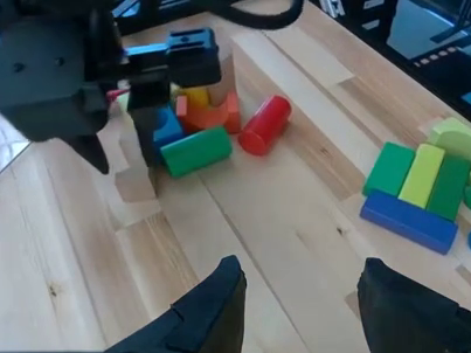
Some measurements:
The red cylinder near (263,129) sits on which side of the fingers, left or right? Answer: left
